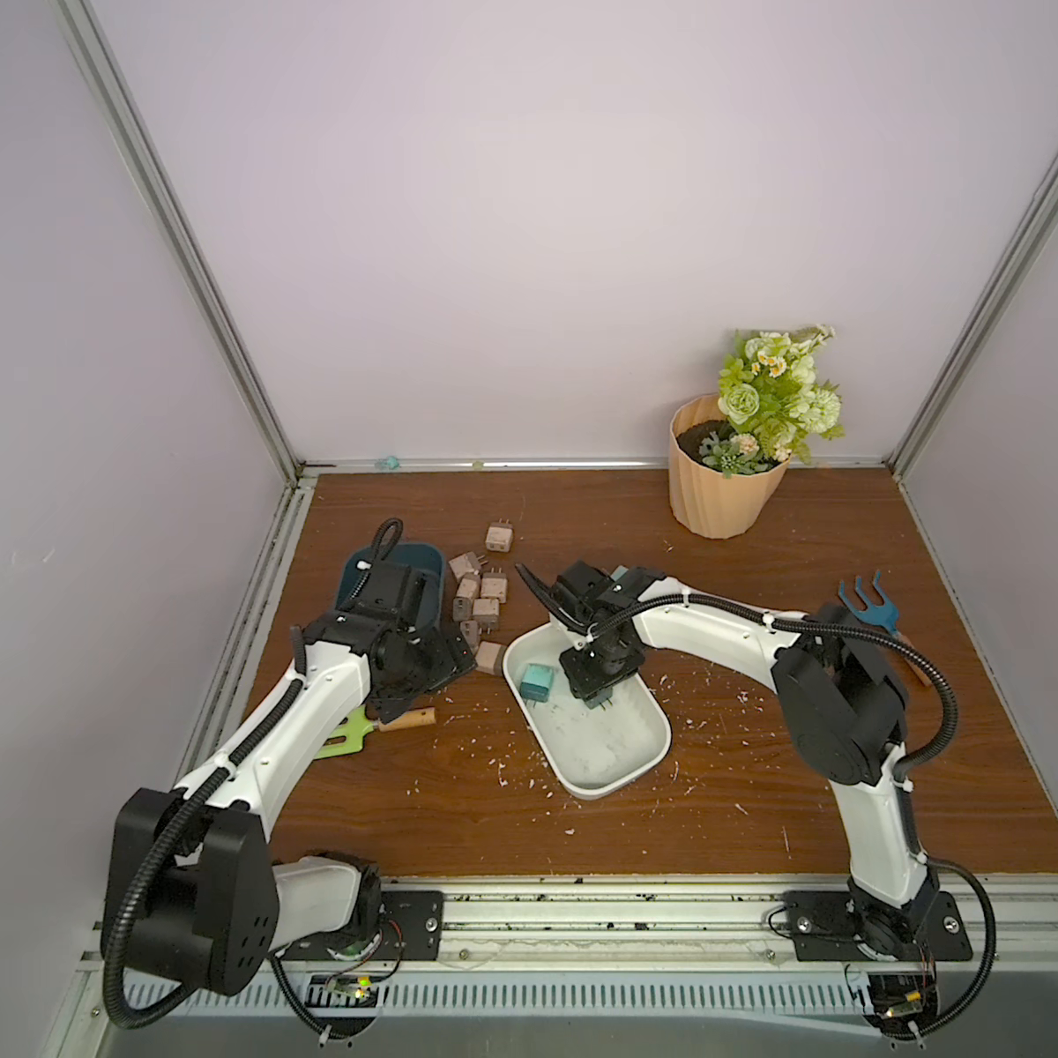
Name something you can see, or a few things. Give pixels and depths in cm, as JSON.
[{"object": "brown plug far single", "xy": [498, 535], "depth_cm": 110.8}, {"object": "peach ribbed flower pot", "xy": [707, 501], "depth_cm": 103.4}, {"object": "green artificial flower plant", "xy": [773, 404], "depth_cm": 93.4}]
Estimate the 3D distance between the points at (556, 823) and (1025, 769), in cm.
64.6
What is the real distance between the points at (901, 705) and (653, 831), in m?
0.395
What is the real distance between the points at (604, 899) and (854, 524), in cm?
73.9
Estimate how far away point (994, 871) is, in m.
0.795
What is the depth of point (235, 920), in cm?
41.0
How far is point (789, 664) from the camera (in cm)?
52.2
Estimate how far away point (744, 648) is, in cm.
56.7
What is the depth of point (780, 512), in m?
1.130
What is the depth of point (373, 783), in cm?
86.6
